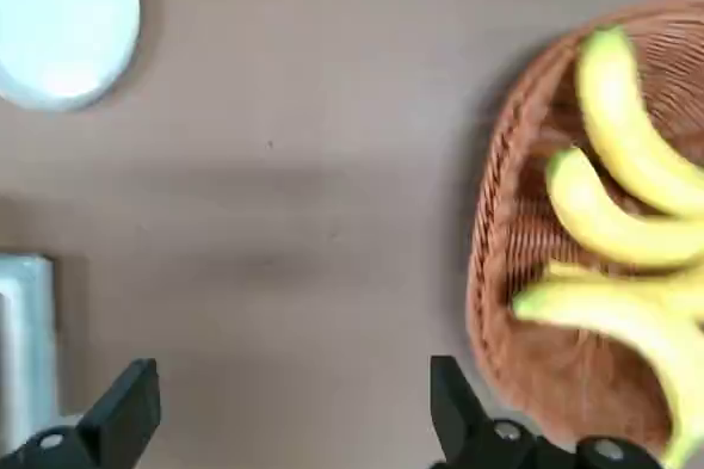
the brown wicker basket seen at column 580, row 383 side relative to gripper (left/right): right
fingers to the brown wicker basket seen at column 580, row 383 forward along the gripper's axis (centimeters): 23.2
